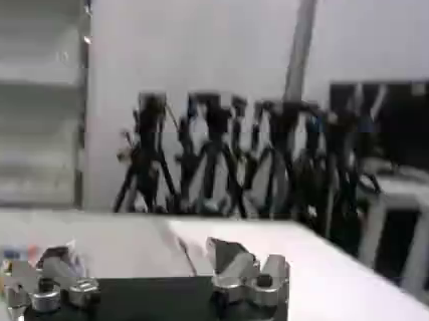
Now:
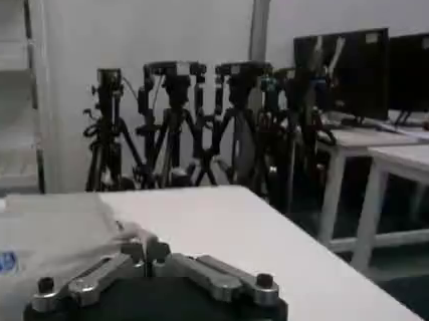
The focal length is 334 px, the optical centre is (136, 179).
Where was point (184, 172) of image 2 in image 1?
[216, 205]
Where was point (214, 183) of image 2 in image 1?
[246, 219]
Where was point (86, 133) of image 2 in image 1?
[120, 156]
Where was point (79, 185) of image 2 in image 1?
[105, 208]
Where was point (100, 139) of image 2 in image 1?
[137, 163]
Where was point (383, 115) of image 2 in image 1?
[427, 166]
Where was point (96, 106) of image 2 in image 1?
[136, 130]
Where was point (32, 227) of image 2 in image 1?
[84, 245]
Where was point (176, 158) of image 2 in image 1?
[209, 191]
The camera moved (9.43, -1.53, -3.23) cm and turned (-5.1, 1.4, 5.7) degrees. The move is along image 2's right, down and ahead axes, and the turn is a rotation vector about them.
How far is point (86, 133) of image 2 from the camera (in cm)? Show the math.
Match in image 1: (120, 156)
Lens distortion: small
With the camera's turn undone = (120, 156) rotated by (5.1, -1.4, -5.7) degrees = (108, 128)
Shift in x = 108 - 86 = 22 px
Pixels from centre = 108 - 136 = -28 px
Depth = (focal length * move right - pixels from centre * move ahead) / shift = (334 * 9.43 - (-28) * (-3.23)) / 22 = (3149.62 - 90.44) / 22 = 3059.18 / 22 = 139.1 cm
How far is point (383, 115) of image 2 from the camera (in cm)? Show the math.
Match in image 1: (427, 166)
Lens distortion: too large to triangulate
Depth by eye ~ 129.7 cm
